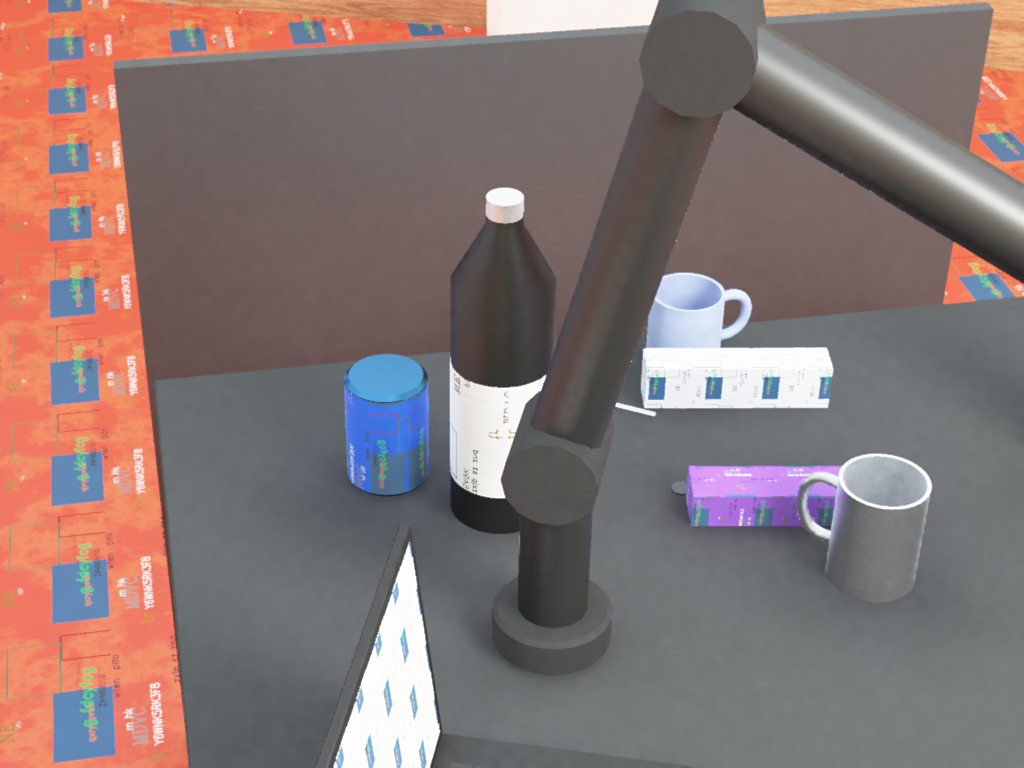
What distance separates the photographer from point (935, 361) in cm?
189.3

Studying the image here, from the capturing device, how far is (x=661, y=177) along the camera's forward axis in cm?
125.7

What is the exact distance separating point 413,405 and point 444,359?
0.791 feet

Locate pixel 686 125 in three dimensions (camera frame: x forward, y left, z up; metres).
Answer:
(1.233, -0.115, 0.170)

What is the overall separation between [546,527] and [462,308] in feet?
0.683

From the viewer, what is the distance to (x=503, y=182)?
207.9 cm

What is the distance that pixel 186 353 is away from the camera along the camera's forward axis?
211.8cm

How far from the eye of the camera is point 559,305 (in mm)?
2185

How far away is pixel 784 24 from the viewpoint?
204.1 centimetres

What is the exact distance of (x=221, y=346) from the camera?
2.122 m

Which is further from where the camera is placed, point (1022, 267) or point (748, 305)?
point (748, 305)

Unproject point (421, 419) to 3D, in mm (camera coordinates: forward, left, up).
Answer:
(1661, 80, -31)

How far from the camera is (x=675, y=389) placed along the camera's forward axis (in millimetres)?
1802

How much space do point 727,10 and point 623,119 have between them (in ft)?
2.897

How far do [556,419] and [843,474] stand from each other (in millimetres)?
312

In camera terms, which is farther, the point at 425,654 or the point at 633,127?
the point at 425,654

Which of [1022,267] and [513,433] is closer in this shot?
[1022,267]
